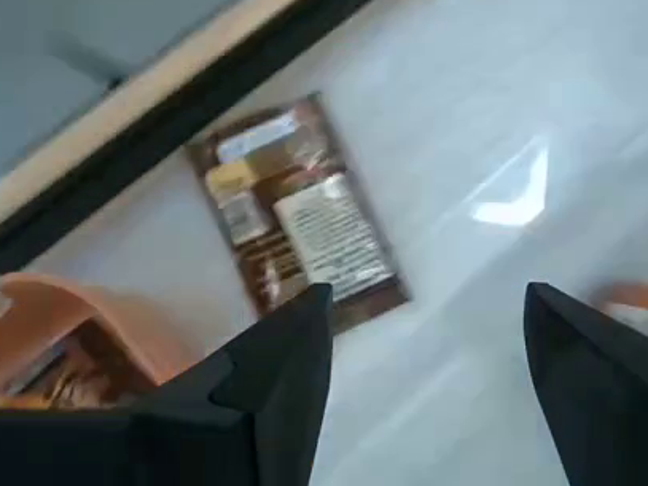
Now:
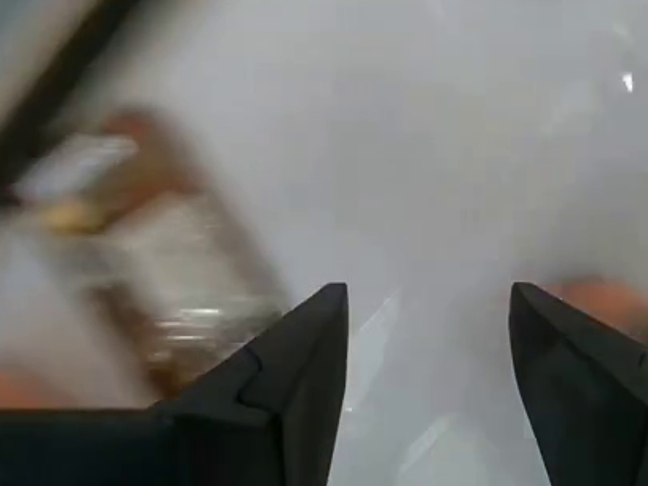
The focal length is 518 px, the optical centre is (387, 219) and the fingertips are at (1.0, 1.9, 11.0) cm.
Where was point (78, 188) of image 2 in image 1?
[243, 153]
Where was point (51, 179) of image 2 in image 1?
[224, 142]
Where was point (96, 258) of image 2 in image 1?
[244, 212]
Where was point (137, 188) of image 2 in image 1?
[290, 161]
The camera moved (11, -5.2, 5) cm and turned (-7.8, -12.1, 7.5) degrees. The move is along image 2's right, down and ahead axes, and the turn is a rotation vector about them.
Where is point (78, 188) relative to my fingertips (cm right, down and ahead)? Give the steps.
Same point in image 1: (243, 153)
Lens distortion: small
With the camera's turn undone = (243, 153) rotated by (7.8, 12.1, -7.5) degrees = (342, 96)
Parallax in x = 342 − 78 = 264 px
Pixels from centre = 342 − 387 = -45 px
Depth = (focal length × move right − pixels from centre × move ahead) ÷ parallax = (518 × 11 − (-45) × 5) ÷ 264 = (5698 − (-225)) ÷ 264 = 5923 ÷ 264 = 22.4 cm
Right of the camera = (x − centre x) × depth ÷ focal length = (78 − 387) × 22.4 ÷ 518 = -13.4 cm
Down from the camera = (y − centre y) × depth ÷ focal length = (188 − 219) × 22.4 ÷ 518 = -1.3 cm
From the fingertips = (right, down, depth) − fingertips = (-13.4, -1.3, 22.4) − (1.0, 1.9, 11.0) = (-14.4, -3.2, 11.4) cm
Would the fingertips close on that exact spot? no
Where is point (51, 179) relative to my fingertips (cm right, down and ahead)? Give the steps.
Same point in image 1: (224, 142)
Lens distortion: small
With the camera's turn undone = (224, 142) rotated by (7.8, 12.1, -7.5) degrees = (323, 88)
Parallax in x = 323 − 51 = 272 px
Pixels from centre = 323 − 387 = -64 px
Depth = (focal length × move right − pixels from centre × move ahead) ÷ parallax = (518 × 11 − (-64) × 5) ÷ 272 = (5698 − (-320)) ÷ 272 = 6018 ÷ 272 = 22.1 cm
Right of the camera ≈ -14.5 cm
Down from the camera ≈ -1.7 cm
From the fingertips = (right, down, depth) − fingertips = (-14.5, -1.7, 22.1) − (1.0, 1.9, 11.0) = (-15.5, -3.6, 11.1) cm
Would the fingertips close on that exact spot? no
